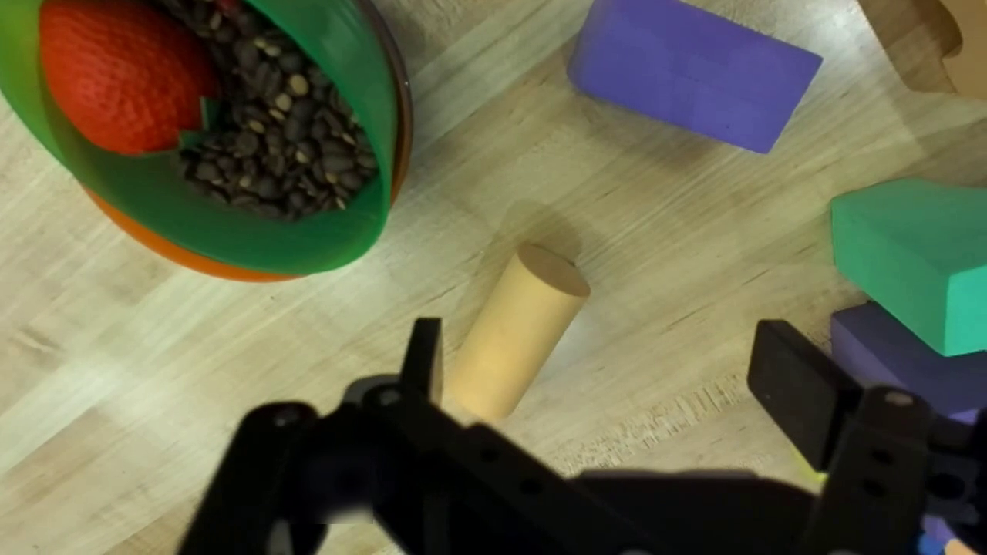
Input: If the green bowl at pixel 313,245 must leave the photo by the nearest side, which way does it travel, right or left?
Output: left
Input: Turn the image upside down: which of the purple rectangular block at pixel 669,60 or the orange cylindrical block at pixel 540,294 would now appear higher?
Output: the orange cylindrical block
